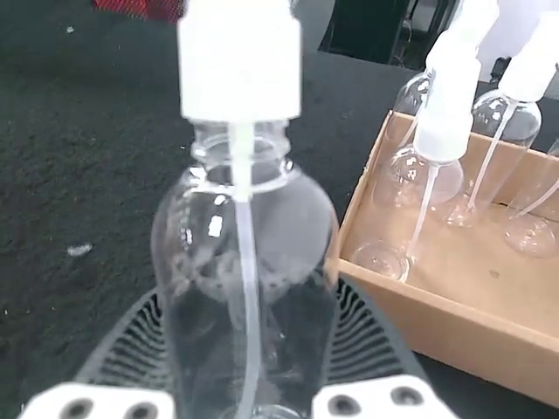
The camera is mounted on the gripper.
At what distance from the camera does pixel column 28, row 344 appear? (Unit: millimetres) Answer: Roughly 222 millimeters.
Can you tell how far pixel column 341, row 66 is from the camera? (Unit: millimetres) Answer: Roughly 405 millimeters.
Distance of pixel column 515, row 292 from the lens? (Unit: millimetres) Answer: Roughly 253 millimeters.
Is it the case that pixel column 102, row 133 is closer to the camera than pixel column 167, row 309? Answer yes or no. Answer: No.
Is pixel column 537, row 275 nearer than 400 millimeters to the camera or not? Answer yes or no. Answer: Yes.
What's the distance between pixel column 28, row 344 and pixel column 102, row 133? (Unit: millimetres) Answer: Roughly 172 millimeters.
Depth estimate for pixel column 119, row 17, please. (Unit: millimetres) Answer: Roughly 436 millimeters.
